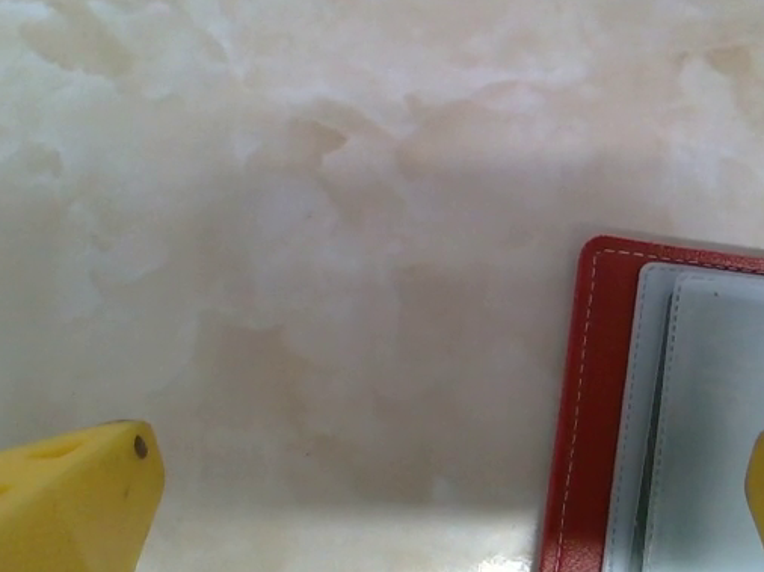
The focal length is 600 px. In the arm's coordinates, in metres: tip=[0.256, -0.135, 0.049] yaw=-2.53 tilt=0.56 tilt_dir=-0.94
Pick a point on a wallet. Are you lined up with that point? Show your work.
Wallet: pixel (702, 347)
Where the gripper would land: (455, 410)
Offset right in the picture ~ 0.053 m
Offset up in the picture ~ 0.014 m
Picture right, in the arm's axes = (cos(yaw), sin(yaw)) = (cos(-2.53), sin(-2.53)) = (-0.819, -0.574)
Picture up, in the arm's axes = (-sin(yaw), cos(yaw)) = (0.574, -0.819)
Move = offset right * picture right + offset up * picture up = 0.053 * (-0.819, -0.574) + 0.014 * (0.574, -0.819) = (-0.035, -0.042) m
Target = tip + move = (0.256, -0.135) + (-0.035, -0.042) = (0.221, -0.177) m
Length of the move = sqrt((-0.035)**2 + (-0.042)**2) = 0.055 m
Lined up (within 0.02 m)? 0.055 >= 0.02, so no
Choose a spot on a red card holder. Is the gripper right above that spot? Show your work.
Red card holder: pixel (612, 263)
Where the gripper would land: (455, 410)
Offset right in the picture ~ 0.035 m
Offset up in the picture ~ 0.033 m
Picture right, in the arm's axes = (cos(yaw), sin(yaw)) = (cos(-2.53), sin(-2.53)) = (-0.819, -0.574)
Picture up, in the arm's axes = (-sin(yaw), cos(yaw)) = (0.574, -0.819)
Move = offset right * picture right + offset up * picture up = 0.035 * (-0.819, -0.574) + 0.033 * (0.574, -0.819) = (-0.010, -0.047) m
Target = tip + move = (0.256, -0.135) + (-0.010, -0.047) = (0.246, -0.182) m
Length of the move = sqrt((-0.010)**2 + (-0.047)**2) = 0.048 m
Lined up (within 0.02 m)? 0.048 >= 0.02, so no
